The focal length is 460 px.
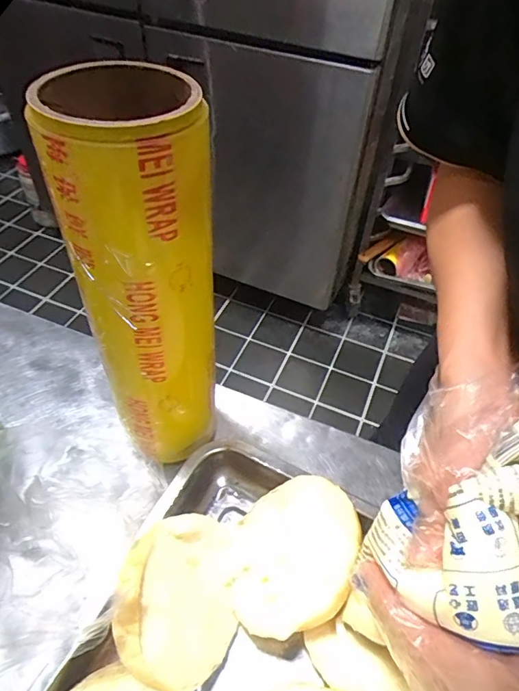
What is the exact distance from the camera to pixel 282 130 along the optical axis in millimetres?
1476

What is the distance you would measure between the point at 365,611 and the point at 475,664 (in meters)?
0.087

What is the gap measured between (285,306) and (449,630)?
1494mm

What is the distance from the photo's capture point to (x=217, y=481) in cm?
41.0

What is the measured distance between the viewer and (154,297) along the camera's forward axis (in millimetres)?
281

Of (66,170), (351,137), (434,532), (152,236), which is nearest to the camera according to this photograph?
(66,170)

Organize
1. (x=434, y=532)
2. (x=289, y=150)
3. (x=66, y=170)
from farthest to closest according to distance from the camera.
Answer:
(x=289, y=150)
(x=434, y=532)
(x=66, y=170)

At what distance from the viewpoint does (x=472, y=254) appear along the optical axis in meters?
0.339

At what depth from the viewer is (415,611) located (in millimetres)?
276

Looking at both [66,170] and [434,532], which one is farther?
[434,532]

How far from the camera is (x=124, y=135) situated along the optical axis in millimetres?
208

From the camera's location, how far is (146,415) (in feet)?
1.225

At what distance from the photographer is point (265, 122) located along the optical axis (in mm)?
1373

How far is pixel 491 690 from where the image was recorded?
0.226 metres

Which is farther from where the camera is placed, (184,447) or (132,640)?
(184,447)

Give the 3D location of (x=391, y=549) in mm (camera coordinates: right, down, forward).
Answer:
(85, 131, 296)

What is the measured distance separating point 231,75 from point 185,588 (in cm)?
119.9

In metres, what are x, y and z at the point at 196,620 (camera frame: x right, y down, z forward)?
(-0.045, 0.196, 0.329)

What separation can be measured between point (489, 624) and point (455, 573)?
1.10 inches

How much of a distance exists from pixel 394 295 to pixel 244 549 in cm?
147.2

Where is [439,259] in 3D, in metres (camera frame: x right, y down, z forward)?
(0.139, -0.067, 0.358)

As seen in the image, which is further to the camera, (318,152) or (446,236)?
(318,152)

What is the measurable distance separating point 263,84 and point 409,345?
0.943 meters
